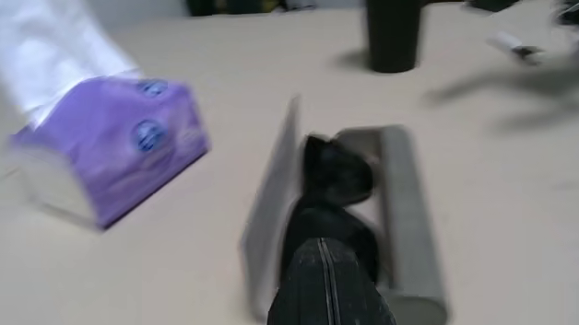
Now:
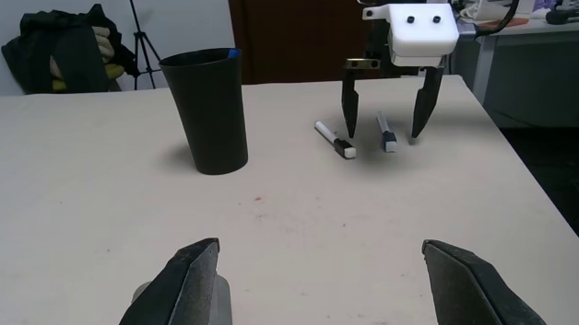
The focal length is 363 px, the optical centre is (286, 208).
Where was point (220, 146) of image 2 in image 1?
[398, 44]
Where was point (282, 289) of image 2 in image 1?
[457, 153]
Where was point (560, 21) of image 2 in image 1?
out of view
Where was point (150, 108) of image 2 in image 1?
[317, 24]
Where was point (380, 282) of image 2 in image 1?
[562, 157]
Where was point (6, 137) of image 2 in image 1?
[199, 45]
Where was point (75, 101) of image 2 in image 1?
[248, 20]
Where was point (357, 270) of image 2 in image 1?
[536, 147]
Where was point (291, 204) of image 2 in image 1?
[466, 97]
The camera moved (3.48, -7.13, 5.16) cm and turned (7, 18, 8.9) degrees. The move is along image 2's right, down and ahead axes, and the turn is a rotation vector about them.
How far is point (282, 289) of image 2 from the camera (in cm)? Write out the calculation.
In image 1: (457, 153)
Lens distortion: small
Corrected for the turn = (457, 153) rotated by (-7, -18, -8.9) degrees = (325, 186)
Shift in y = 186 - 289 = -103 px
Pixels from centre = 186 - 208 = -22 px
Depth = (focal length * move down - pixels from centre * move ahead) / shift = (363 * (-7.13) - (-22) * 5.16) / (-103) = (-2588.19 - (-113.52)) / (-103) = -2474.67 / (-103) = 24.0 cm
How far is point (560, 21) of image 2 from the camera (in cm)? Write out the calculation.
In image 1: out of view, so can't triangulate
Depth by eye ≈ 110.1 cm
